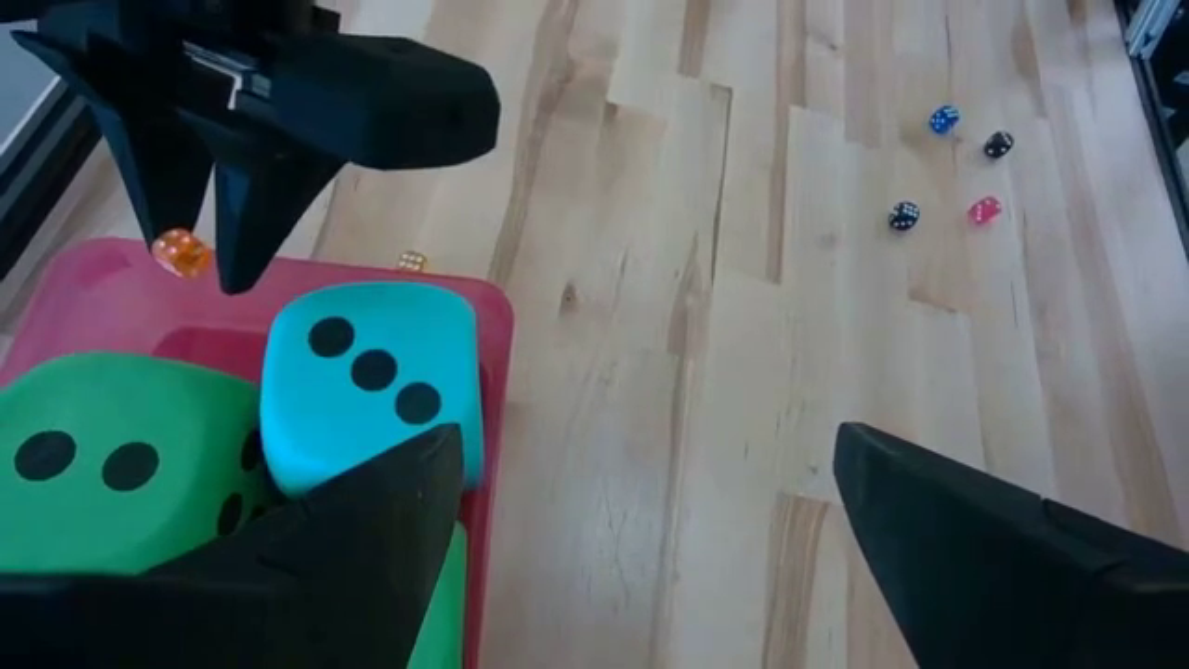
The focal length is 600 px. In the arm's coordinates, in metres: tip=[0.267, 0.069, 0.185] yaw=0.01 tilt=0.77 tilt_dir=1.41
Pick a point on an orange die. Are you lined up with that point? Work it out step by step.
Orange die: at (179, 249)
Spot straight below the gripper: (555, 540)
Gap right in the picture: about -0.153 m
Gap up in the picture: about 0.096 m
Picture right, in the arm's axes = (cos(yaw), sin(yaw)) = (cos(0.01), sin(0.01)) = (1.000, 0.010)
Picture up, in the arm's axes = (-sin(yaw), cos(yaw)) = (-0.010, 1.000)
Move = gap right * picture right + gap up * picture up = -0.153 * (1.000, 0.010) + 0.096 * (-0.010, 1.000) = (-0.154, 0.094) m
Goal = tip + move = (0.267, 0.069) + (-0.154, 0.094) = (0.113, 0.163) m
Distance to move = sqrt((-0.154)^2 + 0.094^2) = 0.180 m
Lined up (within 0.02 m)? 0.180 >= 0.02, so no
